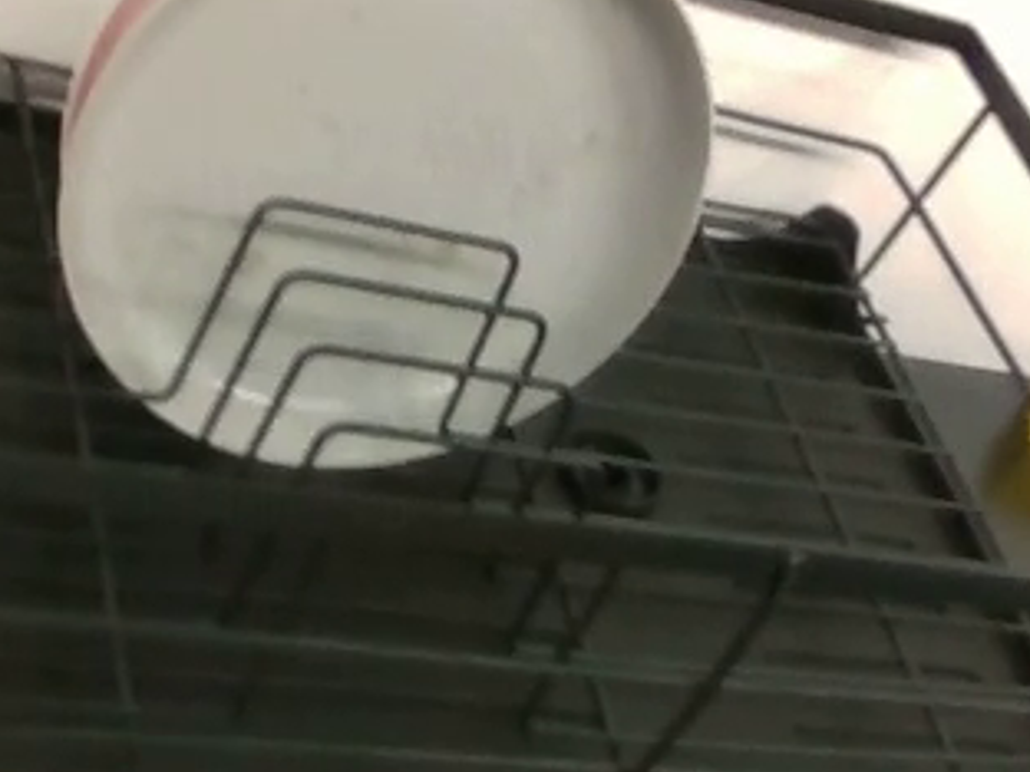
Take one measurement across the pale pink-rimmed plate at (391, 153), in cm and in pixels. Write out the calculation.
Real size ≈ 19.0 cm
Edges: (61, 153), (708, 153)
Size in pixels = 708 − 61 = 647 px
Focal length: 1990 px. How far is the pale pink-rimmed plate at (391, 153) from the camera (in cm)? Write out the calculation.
Distance from the camera = focal length × real size ÷ size in pixels = 1990 × 19.0 ÷ 647 = 58.4 cm
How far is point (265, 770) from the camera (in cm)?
54.6
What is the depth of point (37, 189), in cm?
69.4
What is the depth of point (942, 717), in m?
0.664
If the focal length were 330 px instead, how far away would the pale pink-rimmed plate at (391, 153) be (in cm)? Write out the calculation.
Distance from the camera = focal length × real size ÷ size in pixels = 330 × 19.0 ÷ 647 = 9.7 cm
